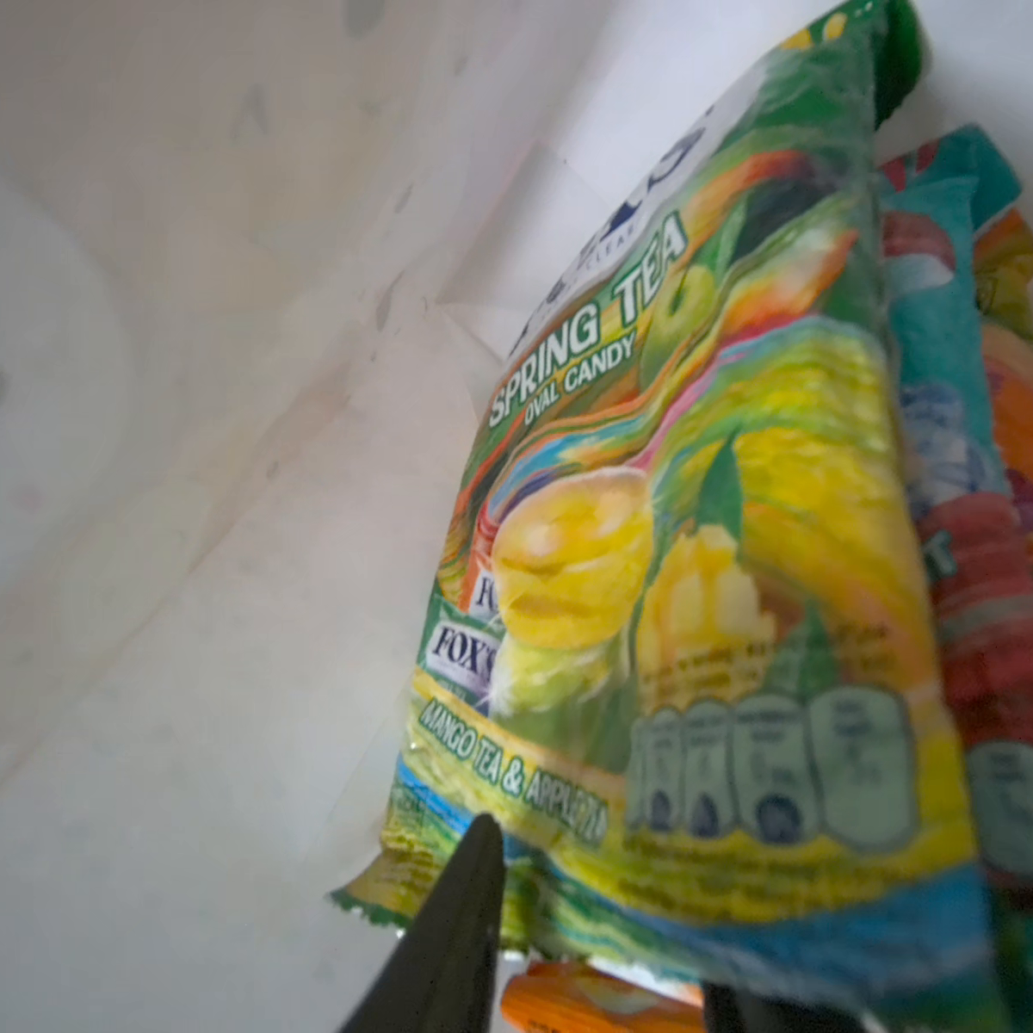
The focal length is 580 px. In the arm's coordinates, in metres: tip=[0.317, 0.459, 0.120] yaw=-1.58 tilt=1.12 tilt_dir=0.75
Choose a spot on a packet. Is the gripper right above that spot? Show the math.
Packet: at (679, 582)
Going straight down, the gripper lands at: (593, 843)
Error right in the image ≈ 0.031 m
Error up in the image ≈ 0.036 m
Image right, in the arm's axes = (cos(yaw), sin(yaw)) = (cos(-1.58), sin(-1.58)) = (-0.009, -1.000)
Image up, in the arm's axes = (-sin(yaw), cos(yaw)) = (1.000, -0.009)
Move = error right × image right + error up × image up = 0.031 × (-0.009, -1.000) + 0.036 × (1.000, -0.009) = (0.036, -0.031) m
New position = tip + move = (0.317, 0.459) + (0.036, -0.031) = (0.353, 0.428) m
Length of the move = √(0.036² + (-0.031)²) = 0.048 m
Lined up (within 0.02 m)? 0.048 ≥ 0.02, so no
